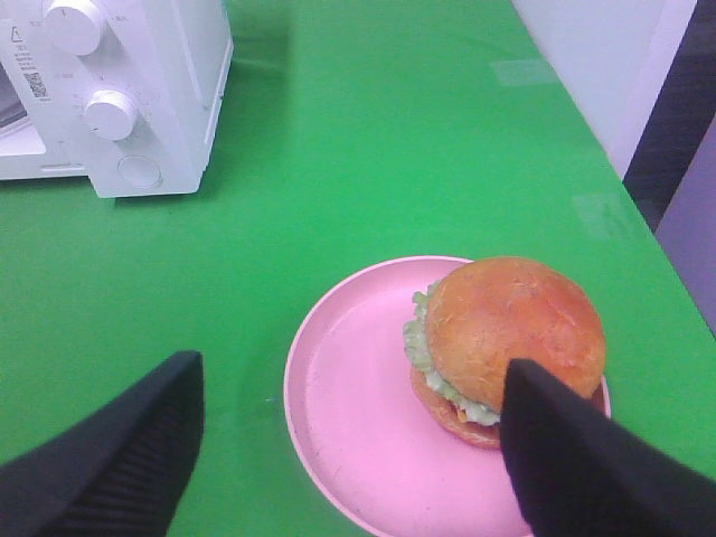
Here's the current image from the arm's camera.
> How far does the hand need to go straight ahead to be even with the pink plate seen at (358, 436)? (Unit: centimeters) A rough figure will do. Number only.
20
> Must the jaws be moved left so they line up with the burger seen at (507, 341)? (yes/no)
No
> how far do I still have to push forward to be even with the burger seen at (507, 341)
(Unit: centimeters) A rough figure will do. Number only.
17
